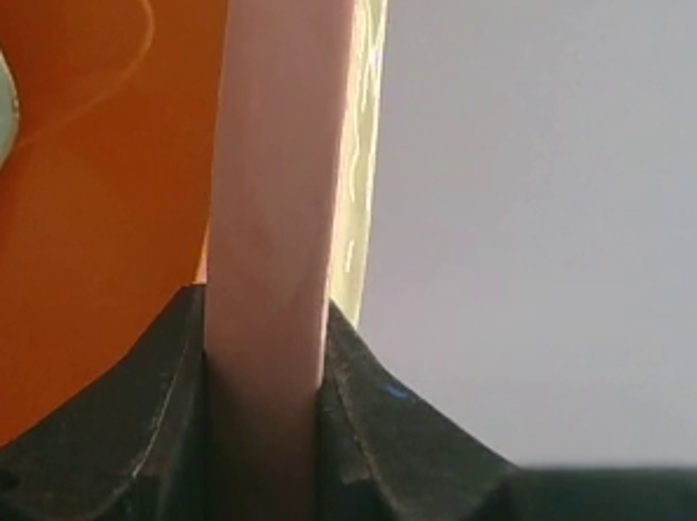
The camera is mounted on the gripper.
The depth gap between point (x=123, y=430) and the farther point (x=618, y=411) is 0.794 m.
Point (x=34, y=393) has a depth from the camera of 0.317 m.
Point (x=278, y=233) sits 0.104 m from the camera.
As for point (x=268, y=482) and point (x=66, y=484), the farther away is point (x=268, y=482).
